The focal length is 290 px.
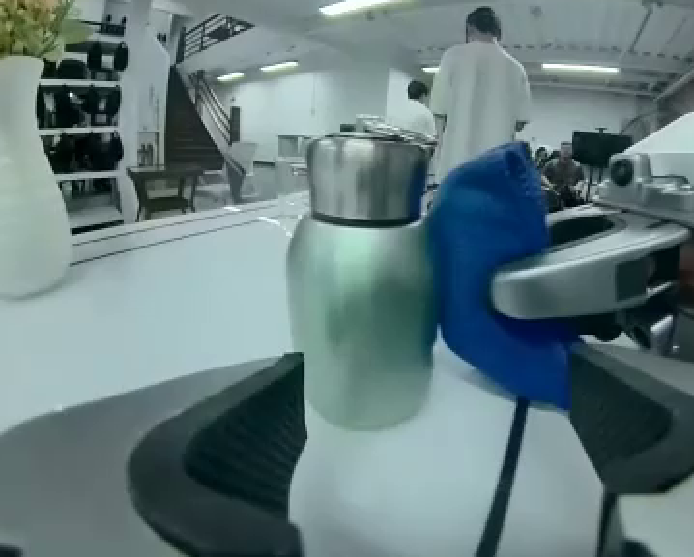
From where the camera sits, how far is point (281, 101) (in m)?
4.854

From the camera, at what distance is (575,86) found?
303.9cm

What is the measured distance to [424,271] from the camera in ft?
0.416

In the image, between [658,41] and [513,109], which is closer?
[513,109]

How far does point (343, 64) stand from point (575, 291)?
5267 mm

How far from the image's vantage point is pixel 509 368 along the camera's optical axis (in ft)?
0.447

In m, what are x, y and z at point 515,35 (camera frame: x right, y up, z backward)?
(2.131, 3.283, -2.598)

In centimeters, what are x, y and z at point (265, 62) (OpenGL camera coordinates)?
(-179.4, 389.2, -468.8)

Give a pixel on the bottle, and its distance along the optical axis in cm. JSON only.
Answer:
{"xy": [364, 283], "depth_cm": 12.0}

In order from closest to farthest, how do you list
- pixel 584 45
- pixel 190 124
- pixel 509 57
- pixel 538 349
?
pixel 538 349 < pixel 509 57 < pixel 584 45 < pixel 190 124

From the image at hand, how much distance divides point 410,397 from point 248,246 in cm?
30.3

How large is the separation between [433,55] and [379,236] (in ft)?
17.255

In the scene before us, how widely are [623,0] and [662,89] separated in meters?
2.841

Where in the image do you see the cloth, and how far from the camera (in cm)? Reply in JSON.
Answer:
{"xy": [491, 262], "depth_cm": 12.4}

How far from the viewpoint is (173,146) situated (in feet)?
16.687

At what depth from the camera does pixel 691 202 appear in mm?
76

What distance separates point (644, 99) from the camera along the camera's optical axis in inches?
99.47

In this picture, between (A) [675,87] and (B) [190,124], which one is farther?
(B) [190,124]

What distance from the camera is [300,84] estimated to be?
454.2cm
